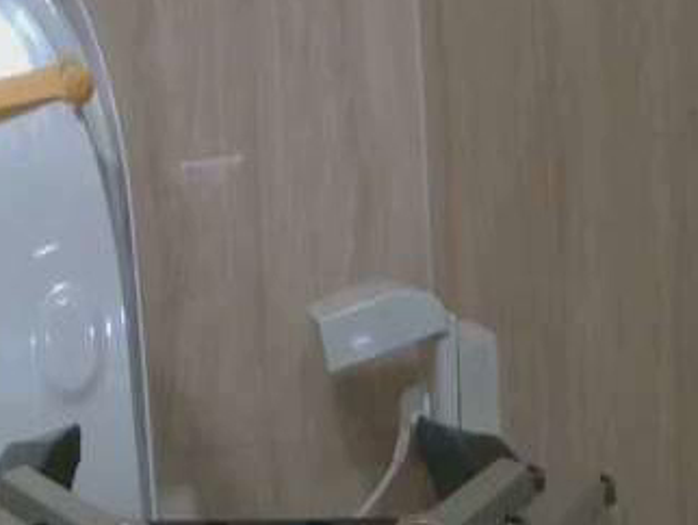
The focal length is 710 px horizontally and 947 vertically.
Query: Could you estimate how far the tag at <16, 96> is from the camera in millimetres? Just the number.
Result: 403
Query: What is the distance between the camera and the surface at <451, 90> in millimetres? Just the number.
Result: 752
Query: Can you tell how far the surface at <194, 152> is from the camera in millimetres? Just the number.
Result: 728
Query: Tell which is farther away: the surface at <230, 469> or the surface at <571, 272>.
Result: surface at <230, 469>
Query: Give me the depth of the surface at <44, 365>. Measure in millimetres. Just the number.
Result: 360
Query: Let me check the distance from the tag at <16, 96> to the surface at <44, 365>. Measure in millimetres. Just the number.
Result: 133
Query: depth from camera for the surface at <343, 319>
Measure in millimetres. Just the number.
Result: 649
